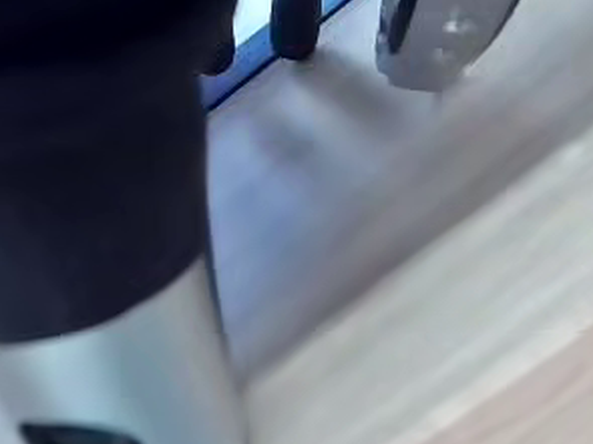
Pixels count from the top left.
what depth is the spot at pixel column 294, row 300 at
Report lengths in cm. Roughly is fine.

~10 cm

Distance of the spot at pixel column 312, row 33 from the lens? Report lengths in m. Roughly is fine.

~0.17 m

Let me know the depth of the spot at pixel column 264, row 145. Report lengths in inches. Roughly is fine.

~6 in

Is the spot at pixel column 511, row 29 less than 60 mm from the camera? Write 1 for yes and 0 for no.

0

